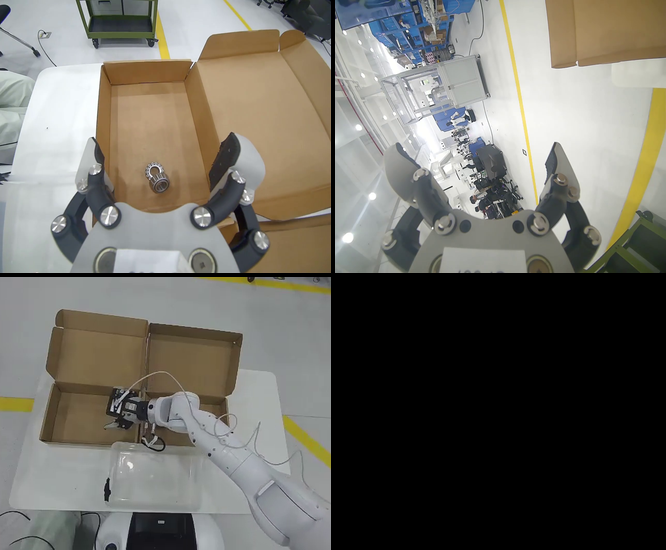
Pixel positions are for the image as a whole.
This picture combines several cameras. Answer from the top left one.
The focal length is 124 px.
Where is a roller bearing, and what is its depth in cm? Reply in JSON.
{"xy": [160, 183], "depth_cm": 22.2}
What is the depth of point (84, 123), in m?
0.29
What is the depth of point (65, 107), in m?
0.30
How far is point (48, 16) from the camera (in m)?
1.36
